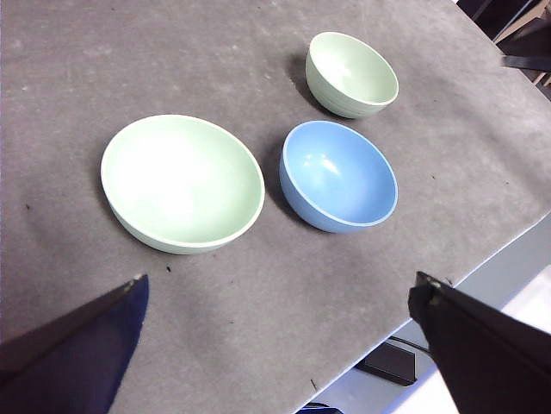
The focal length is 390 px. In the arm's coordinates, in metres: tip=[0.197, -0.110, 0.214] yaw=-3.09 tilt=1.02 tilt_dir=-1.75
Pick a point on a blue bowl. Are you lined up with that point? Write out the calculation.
Blue bowl: at (337, 180)
Spot straight below the gripper: (185, 399)
Gap right in the picture ≈ 0.144 m
Gap up in the picture ≈ 0.241 m
Picture right, in the arm's axes = (cos(yaw), sin(yaw)) = (cos(-3.09), sin(-3.09)) = (-0.999, -0.052)
Picture up, in the arm's axes = (-sin(yaw), cos(yaw)) = (0.052, -0.999)
Move = gap right × picture right + gap up × picture up = 0.144 × (-0.999, -0.052) + 0.241 × (0.052, -0.999) = (-0.131, -0.248) m
Goal = tip + move = (0.197, -0.110) + (-0.131, -0.248) = (0.066, -0.358) m
Distance to move = √((-0.131)² + (-0.248)²) = 0.280 m
Lined up (within 0.02 m)? 0.280 ≥ 0.02, so no
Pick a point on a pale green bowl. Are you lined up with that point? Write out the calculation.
Pale green bowl: at (182, 181)
Spot straight below the gripper: (185, 399)
Gap right in the picture ≈ -0.031 m
Gap up in the picture ≈ 0.189 m
Picture right, in the arm's axes = (cos(yaw), sin(yaw)) = (cos(-3.09), sin(-3.09)) = (-0.999, -0.052)
Picture up, in the arm's axes = (-sin(yaw), cos(yaw)) = (0.052, -0.999)
Move = gap right × picture right + gap up × picture up = -0.031 × (-0.999, -0.052) + 0.189 × (0.052, -0.999) = (0.041, -0.187) m
Goal = tip + move = (0.197, -0.110) + (0.041, -0.187) = (0.238, -0.297) m
Distance to move = √(0.041² + (-0.187)²) = 0.191 m
Lined up (within 0.02 m)? 0.191 ≥ 0.02, so no
